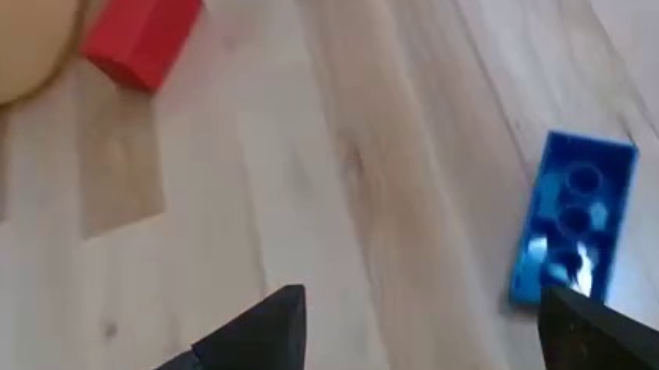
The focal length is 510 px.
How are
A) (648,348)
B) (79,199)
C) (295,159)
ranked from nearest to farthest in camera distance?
(648,348) → (295,159) → (79,199)

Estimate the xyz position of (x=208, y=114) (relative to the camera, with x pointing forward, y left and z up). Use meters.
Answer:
(0.269, 0.060, 0.035)

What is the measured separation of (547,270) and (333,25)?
0.535 feet

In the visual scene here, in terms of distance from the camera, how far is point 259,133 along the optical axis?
0.255 m

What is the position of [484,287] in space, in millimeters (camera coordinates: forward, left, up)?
(196, -62, -41)

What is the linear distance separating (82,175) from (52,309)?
0.070 meters

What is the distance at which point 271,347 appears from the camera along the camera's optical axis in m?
0.080

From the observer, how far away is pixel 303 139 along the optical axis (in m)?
0.246

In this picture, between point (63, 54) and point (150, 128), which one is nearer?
point (150, 128)

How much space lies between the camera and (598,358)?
7.7 cm

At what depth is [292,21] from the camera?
0.276 metres

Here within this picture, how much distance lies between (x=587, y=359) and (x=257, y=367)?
5.4 centimetres

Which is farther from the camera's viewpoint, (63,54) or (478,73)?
(63,54)

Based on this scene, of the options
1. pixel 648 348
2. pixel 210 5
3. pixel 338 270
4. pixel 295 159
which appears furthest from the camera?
pixel 210 5

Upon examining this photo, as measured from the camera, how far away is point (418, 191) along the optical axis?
21.9 cm

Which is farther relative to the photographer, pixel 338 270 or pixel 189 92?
pixel 189 92

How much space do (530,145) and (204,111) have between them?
0.528ft

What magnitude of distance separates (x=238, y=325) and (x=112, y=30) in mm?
227

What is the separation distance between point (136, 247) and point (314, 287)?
0.307 ft

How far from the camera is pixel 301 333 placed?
100 millimetres

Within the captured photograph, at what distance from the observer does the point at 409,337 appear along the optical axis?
197mm

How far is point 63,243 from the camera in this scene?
26.5 cm

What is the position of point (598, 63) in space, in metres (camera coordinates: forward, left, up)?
(0.216, -0.117, 0.053)
